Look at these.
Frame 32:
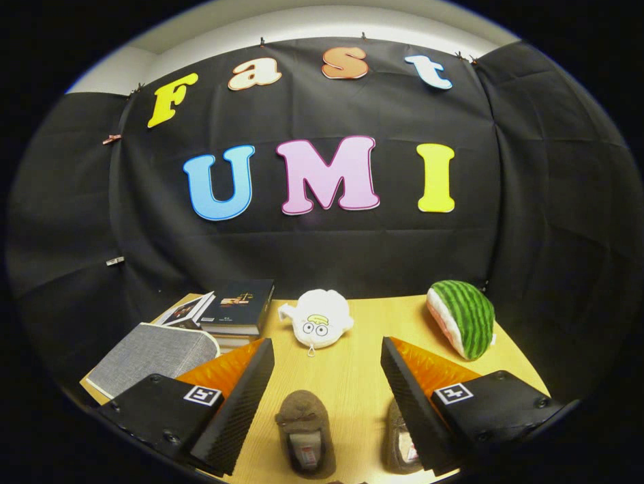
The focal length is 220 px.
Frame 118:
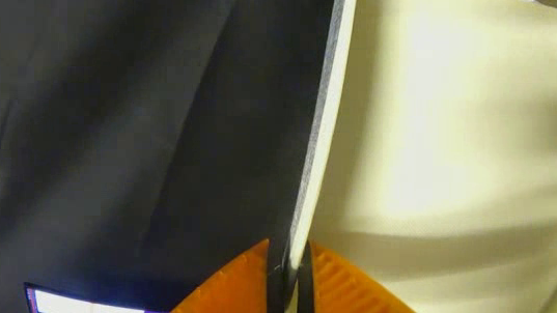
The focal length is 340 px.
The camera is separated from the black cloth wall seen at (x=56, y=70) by 22.4 inches.
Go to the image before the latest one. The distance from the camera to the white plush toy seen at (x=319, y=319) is 19.6 inches.
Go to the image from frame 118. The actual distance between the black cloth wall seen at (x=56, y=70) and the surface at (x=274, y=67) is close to 19.1 inches.
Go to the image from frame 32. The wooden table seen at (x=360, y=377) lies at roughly 15.2 inches from the camera.
